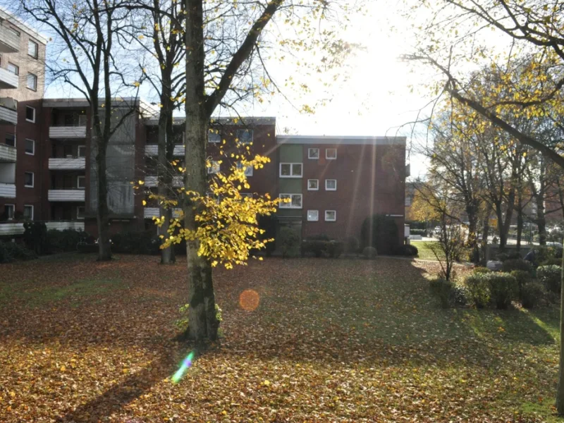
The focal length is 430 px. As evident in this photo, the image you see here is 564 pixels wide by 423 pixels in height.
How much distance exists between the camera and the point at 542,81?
6.82m

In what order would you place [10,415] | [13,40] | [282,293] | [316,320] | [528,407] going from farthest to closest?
[13,40], [282,293], [316,320], [528,407], [10,415]

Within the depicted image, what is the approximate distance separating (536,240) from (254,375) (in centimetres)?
4193

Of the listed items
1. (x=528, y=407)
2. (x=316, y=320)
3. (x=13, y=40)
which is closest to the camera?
(x=528, y=407)

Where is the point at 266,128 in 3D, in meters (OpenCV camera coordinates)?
(-1.19, -6.20, 32.38)

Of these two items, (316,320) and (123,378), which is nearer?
(123,378)

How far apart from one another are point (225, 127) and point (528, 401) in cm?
1498

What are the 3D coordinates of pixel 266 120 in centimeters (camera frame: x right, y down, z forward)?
(-111, -670, 3174)

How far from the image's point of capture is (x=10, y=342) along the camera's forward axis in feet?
27.3

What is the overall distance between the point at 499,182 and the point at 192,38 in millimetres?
19480

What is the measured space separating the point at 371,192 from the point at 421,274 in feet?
43.3

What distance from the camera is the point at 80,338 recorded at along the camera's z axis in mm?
8717

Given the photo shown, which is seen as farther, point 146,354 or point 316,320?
point 316,320

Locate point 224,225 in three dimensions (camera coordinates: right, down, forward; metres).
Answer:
(-1.02, 0.24, 7.68)

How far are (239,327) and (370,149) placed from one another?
26.7 m

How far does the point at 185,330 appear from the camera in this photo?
8.63 metres

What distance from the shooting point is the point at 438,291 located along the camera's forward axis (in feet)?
44.4

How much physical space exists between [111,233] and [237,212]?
30.2 metres

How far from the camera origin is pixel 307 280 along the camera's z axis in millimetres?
18451

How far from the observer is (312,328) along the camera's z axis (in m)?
10.3

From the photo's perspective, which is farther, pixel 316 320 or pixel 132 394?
pixel 316 320

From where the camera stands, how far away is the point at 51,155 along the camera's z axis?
35.0m

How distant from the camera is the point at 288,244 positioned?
28.8 meters
